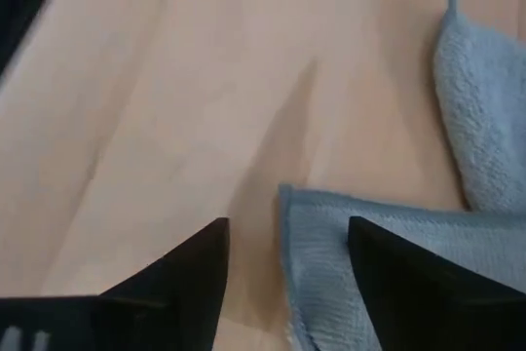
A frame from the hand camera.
The grey towel at (491, 243) is located 0.083 metres from the end effector's fingertips.
